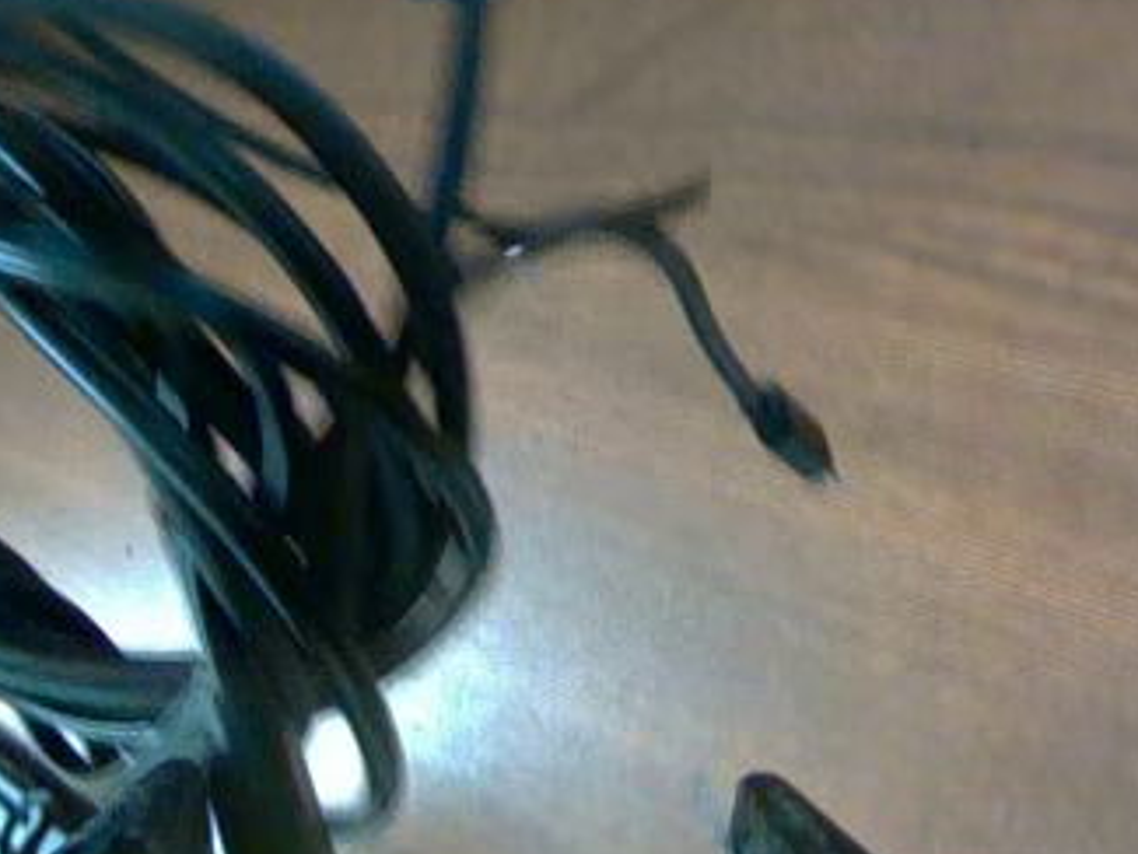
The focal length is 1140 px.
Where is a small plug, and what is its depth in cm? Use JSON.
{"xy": [793, 439], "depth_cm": 36.2}
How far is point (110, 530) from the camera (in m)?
0.565
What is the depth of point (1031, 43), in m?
0.331
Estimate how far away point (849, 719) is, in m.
0.343
